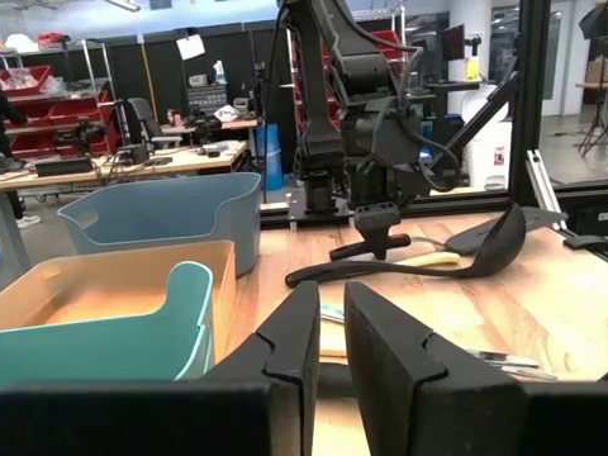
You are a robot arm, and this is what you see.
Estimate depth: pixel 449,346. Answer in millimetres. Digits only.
69
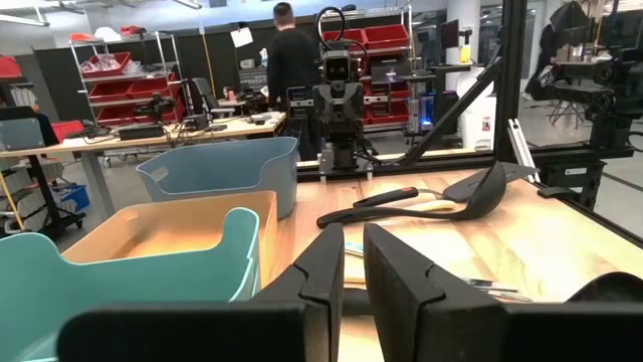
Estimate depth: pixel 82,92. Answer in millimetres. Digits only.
4776
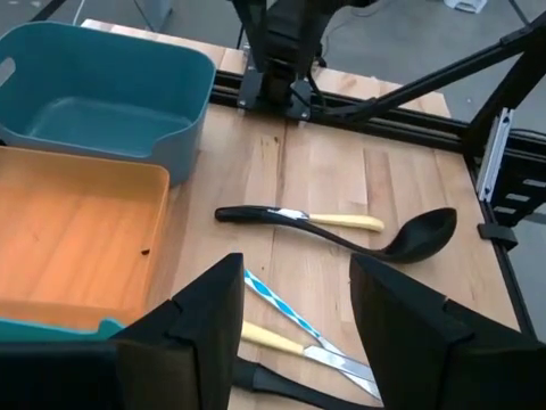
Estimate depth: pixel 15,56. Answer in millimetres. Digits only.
484
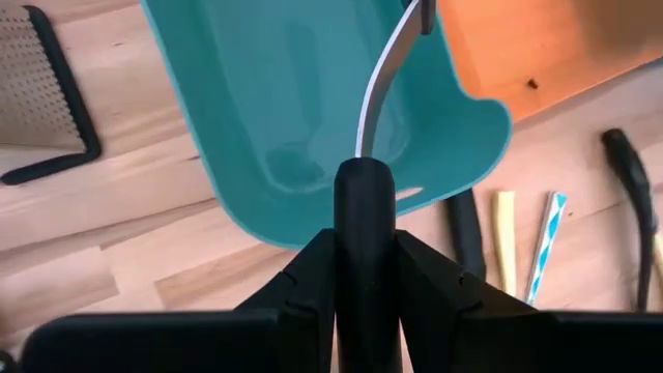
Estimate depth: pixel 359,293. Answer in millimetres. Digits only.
89
